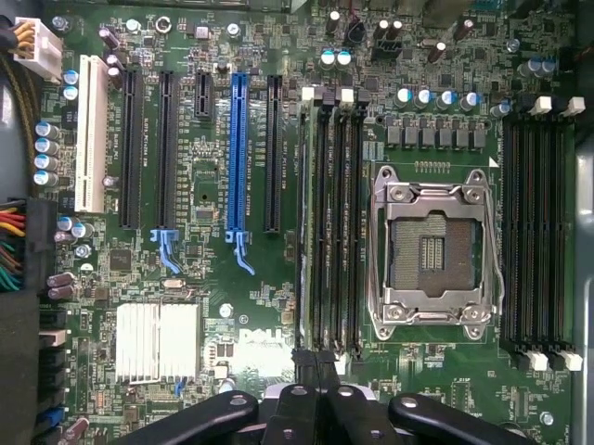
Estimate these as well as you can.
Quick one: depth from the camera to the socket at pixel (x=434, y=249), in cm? Roughly 21.7 centimetres.
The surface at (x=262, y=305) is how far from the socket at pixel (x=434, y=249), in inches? Roughly 4.2 inches.
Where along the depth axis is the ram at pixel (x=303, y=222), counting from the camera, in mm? Roughly 215 millimetres.
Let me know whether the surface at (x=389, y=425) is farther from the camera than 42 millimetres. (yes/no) Yes.
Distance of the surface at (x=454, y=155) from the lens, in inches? Roughly 8.7 inches.
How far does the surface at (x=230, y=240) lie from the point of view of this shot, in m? Roughly 0.201 metres.
